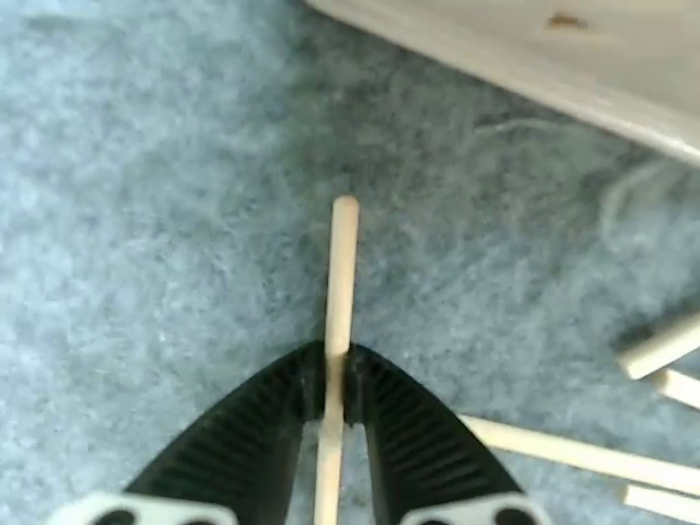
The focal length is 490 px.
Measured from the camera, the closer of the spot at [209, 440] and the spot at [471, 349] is the spot at [209, 440].
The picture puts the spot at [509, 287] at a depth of 4.4 inches.
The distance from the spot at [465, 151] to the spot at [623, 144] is 1.3 inches.
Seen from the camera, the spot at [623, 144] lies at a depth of 4.1 inches.
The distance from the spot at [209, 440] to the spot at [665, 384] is 3.8 inches.
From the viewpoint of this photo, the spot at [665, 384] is 4.3 inches away.
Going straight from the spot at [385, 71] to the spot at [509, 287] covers 2.1 inches.
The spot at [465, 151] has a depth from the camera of 4.2 inches.
